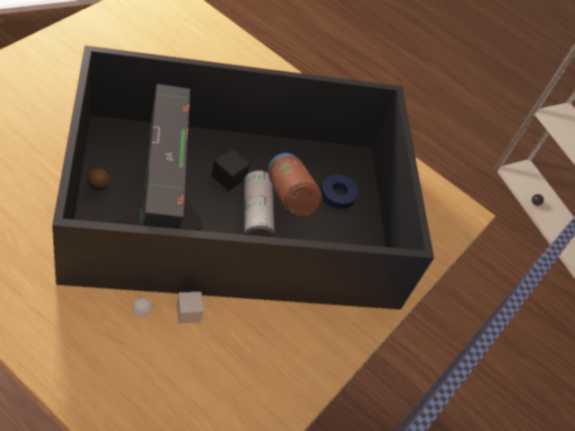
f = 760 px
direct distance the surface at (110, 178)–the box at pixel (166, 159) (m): 0.23
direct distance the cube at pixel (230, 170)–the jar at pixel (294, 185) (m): 0.17
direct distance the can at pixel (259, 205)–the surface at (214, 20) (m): 0.58
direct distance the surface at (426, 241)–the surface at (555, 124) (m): 1.43
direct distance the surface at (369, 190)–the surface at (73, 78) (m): 0.64
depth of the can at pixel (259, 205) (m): 1.38
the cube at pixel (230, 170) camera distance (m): 1.42
